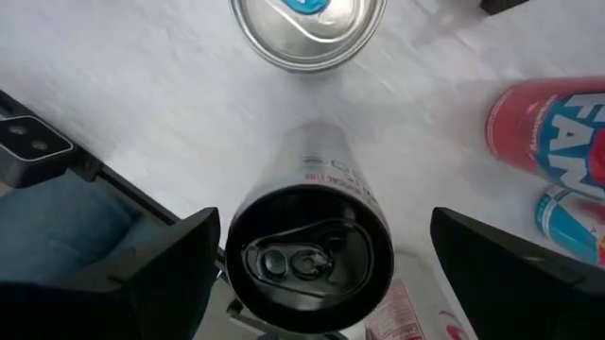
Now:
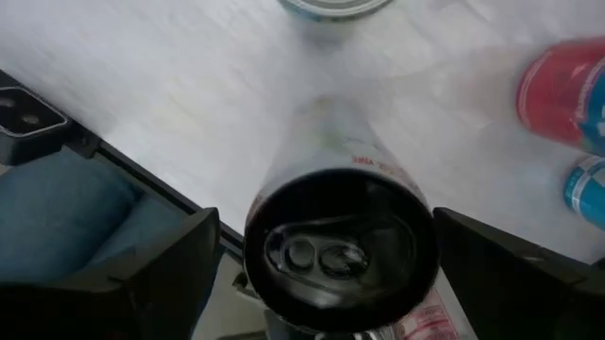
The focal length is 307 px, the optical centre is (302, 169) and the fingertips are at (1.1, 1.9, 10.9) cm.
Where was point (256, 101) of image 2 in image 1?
[248, 130]
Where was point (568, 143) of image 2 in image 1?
[531, 171]
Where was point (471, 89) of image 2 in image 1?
[445, 120]
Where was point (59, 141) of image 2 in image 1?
[64, 165]
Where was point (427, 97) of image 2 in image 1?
[406, 127]
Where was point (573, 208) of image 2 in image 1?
[544, 232]
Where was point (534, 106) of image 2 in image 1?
[499, 137]
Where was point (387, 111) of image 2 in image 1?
[370, 139]
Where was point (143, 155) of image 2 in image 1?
[140, 179]
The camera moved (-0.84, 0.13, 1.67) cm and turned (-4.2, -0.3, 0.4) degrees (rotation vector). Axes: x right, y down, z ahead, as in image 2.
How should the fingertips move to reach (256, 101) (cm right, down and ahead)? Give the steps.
Match in image 1: (248, 130)
Lens distortion: small
Corrected for the turn = (248, 130) rotated by (4.2, 0.3, -0.4) degrees = (249, 107)
Shift in x = 249 - 256 = -7 px, too small to triangulate
Depth ≈ 22.9 cm
Right of the camera = (x - centre x) · depth / focal length = (256 - 302) · 22.9 / 307 = -3.4 cm
Down from the camera = (y - centre y) · depth / focal length = (101 - 169) · 22.9 / 307 = -5.1 cm
From the fingertips = (right, down, depth) - fingertips = (-3.4, -5.1, 22.9) - (1.1, 1.9, 10.9) = (-4.5, -7.0, 12.0) cm
If I closed now, would that point be between the fingertips? no
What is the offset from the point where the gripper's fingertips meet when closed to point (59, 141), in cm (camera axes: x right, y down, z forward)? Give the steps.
Match in image 1: (64, 165)
Lens distortion: small
Corrected for the turn = (64, 165) rotated by (4.2, 0.3, -0.4) degrees = (66, 144)
Shift in x = 66 - 59 = 7 px, too small to triangulate
Depth ≈ 22.2 cm
Right of the camera ≈ -17.8 cm
Down from the camera ≈ -2.1 cm
From the fingertips = (right, down, depth) - fingertips = (-17.8, -2.1, 22.2) - (1.1, 1.9, 10.9) = (-18.9, -4.0, 11.3) cm
If I closed now, would that point be between the fingertips? no
